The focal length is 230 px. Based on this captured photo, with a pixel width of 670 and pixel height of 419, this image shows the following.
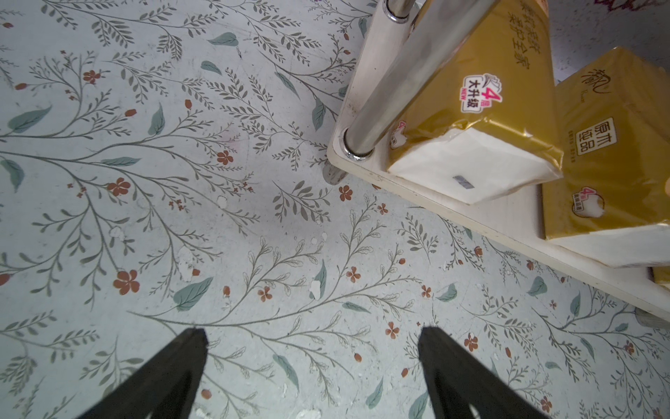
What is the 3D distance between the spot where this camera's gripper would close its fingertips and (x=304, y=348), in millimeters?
126

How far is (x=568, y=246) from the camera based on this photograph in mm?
206

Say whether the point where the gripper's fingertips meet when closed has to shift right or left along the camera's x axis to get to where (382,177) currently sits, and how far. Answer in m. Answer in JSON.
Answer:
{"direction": "right", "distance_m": 0.051}

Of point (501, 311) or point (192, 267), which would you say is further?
point (501, 311)

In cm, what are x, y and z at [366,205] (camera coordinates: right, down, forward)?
(5.1, -0.2, 25.1)

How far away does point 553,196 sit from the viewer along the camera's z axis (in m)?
0.21

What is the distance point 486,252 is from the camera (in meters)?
0.27

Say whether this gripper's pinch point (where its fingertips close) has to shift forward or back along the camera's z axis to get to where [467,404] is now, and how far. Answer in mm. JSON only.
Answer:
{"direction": "back", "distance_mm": 19}

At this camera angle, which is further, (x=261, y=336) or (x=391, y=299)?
(x=391, y=299)

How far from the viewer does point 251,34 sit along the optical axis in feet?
0.88

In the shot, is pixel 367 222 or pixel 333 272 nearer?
pixel 333 272

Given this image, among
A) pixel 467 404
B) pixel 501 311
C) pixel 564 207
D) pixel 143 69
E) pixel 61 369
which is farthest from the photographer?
pixel 501 311

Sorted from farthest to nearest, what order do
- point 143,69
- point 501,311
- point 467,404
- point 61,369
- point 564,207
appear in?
point 501,311, point 143,69, point 564,207, point 61,369, point 467,404

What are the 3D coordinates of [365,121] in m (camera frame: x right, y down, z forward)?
(0.032, -0.055, 0.159)

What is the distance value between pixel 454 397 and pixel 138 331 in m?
0.21

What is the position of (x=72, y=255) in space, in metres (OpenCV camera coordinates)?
(-0.189, 0.035, 0.180)

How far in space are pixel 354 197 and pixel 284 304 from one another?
122 mm

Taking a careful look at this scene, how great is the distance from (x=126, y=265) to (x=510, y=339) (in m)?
0.38

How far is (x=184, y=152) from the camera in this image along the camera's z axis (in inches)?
8.61

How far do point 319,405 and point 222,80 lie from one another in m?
0.30

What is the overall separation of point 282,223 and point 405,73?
0.15 m

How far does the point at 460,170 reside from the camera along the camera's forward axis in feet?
0.53

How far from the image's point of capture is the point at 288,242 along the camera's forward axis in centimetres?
22.2

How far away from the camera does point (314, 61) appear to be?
28.0 centimetres

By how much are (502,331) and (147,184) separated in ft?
1.25

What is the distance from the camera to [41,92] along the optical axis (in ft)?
0.66

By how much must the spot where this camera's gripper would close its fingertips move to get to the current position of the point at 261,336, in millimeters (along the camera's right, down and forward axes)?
(-48, 51, 102)
